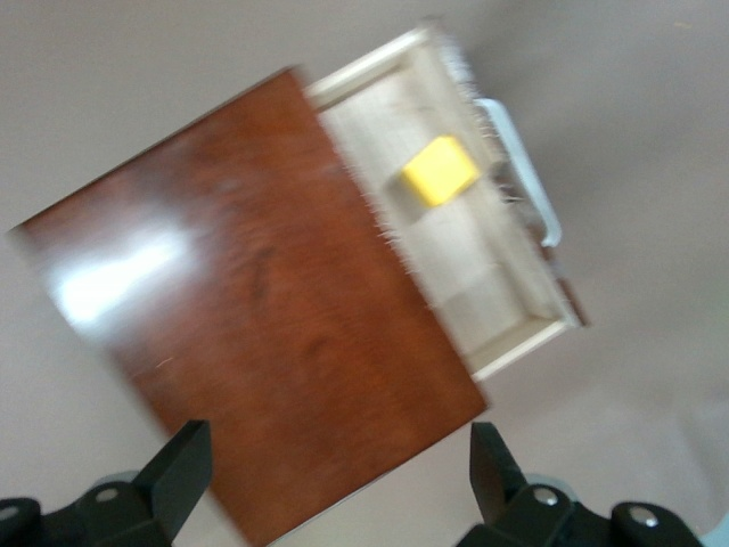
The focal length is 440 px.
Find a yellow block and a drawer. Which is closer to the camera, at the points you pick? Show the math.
Yellow block: pixel (441, 171), depth ~ 46.8 cm
Drawer: pixel (474, 251), depth ~ 60.7 cm
Depths: 46.8 < 60.7
Answer: yellow block
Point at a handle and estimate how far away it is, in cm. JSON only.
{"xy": [530, 182], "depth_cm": 41.5}
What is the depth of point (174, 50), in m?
0.537
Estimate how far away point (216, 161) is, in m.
0.353
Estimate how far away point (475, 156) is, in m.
0.455
